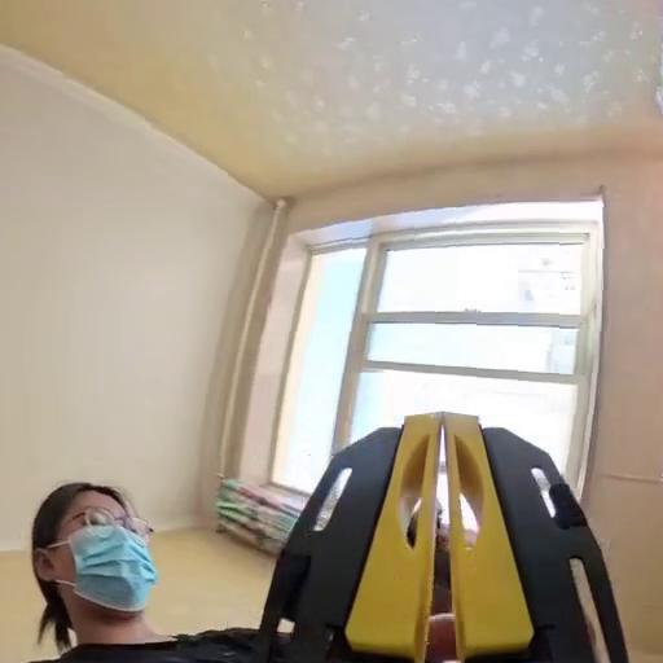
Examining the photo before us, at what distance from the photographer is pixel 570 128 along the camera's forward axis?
145.0 centimetres

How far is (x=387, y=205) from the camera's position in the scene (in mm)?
2301

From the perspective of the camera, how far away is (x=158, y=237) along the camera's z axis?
7.653ft

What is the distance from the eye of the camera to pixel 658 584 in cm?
79.8

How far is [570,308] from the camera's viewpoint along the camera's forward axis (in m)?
1.67

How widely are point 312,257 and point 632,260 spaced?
7.353 ft

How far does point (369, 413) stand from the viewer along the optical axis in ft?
7.38

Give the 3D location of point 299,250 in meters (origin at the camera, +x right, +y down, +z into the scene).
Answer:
(-0.261, -0.632, 2.881)

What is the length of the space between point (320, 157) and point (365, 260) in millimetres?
770

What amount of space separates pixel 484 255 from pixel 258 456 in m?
2.08

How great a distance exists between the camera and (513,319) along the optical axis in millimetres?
1825

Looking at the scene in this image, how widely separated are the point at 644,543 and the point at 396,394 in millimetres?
1605

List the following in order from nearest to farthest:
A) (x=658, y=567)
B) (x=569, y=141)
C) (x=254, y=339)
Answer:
(x=658, y=567) < (x=569, y=141) < (x=254, y=339)

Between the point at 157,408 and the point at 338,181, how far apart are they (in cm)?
194.3

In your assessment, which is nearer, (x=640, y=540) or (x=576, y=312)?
(x=640, y=540)

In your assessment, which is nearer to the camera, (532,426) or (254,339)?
(532,426)

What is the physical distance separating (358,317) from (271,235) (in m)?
0.99

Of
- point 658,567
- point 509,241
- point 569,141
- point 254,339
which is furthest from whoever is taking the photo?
point 254,339

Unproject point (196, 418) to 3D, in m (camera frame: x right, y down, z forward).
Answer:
(-0.999, 0.575, 2.524)

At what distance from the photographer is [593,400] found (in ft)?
4.06

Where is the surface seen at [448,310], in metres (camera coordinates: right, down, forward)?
(0.699, -0.146, 2.120)

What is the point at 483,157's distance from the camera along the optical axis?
1.91 m
